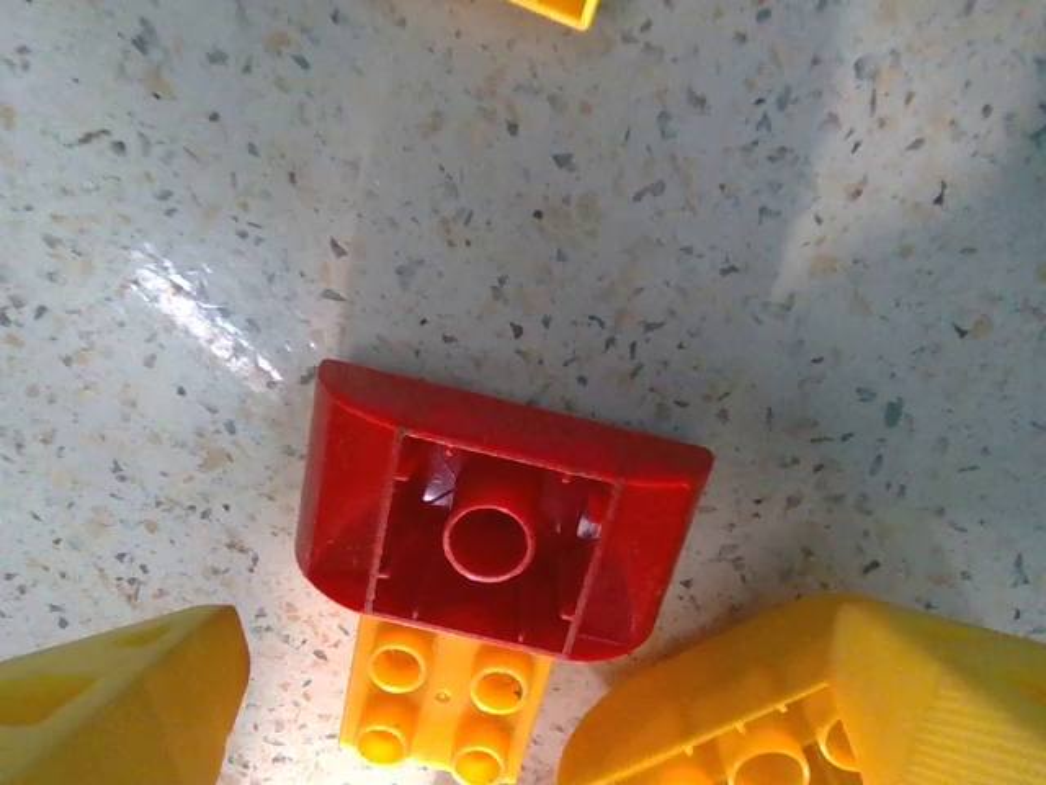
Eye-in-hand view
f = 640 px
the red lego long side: 6 cm
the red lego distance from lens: 9 cm
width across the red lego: 4 cm
